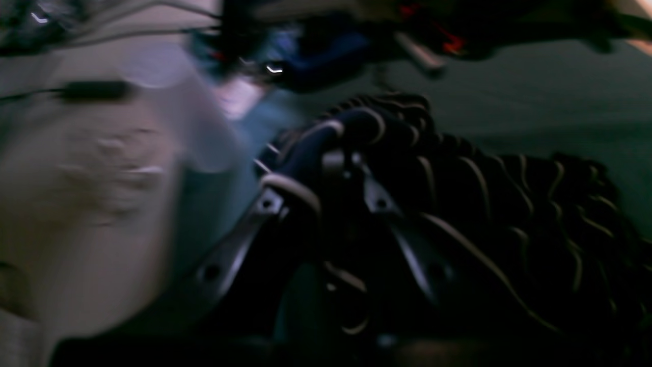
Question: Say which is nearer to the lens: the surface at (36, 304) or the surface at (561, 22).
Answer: the surface at (36, 304)

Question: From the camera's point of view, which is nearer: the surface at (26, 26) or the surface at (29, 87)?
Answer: the surface at (29, 87)

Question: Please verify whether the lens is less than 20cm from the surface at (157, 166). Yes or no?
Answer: no

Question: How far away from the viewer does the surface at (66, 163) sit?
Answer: roughly 38cm

